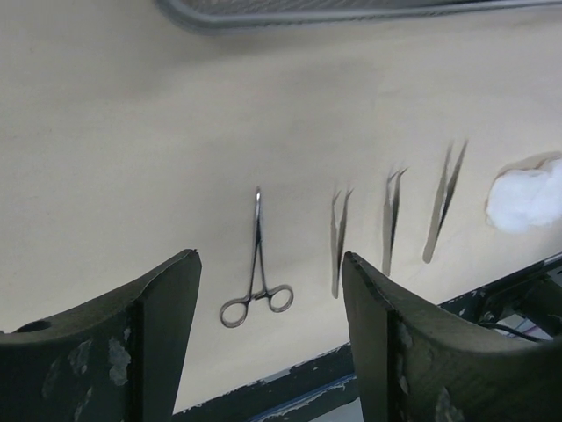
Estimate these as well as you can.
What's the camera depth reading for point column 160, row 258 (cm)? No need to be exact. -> 26 centimetres
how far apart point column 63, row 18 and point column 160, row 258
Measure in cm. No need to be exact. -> 15 centimetres
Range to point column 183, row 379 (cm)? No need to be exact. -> 33 centimetres
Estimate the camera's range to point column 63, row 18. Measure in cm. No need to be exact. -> 17 centimetres
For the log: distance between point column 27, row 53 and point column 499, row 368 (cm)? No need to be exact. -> 21 centimetres
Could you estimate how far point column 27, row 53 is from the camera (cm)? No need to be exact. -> 17 centimetres
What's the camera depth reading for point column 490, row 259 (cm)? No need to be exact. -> 45 centimetres
